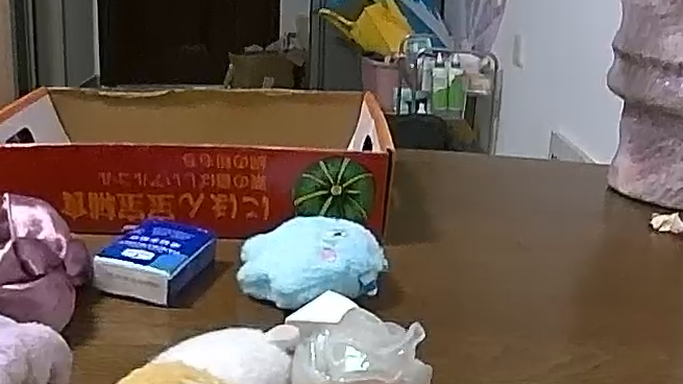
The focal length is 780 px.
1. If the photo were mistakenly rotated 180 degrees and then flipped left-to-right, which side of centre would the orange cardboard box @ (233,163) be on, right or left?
left
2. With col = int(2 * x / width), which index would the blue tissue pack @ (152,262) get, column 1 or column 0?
column 0
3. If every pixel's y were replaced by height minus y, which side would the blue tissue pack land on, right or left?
left
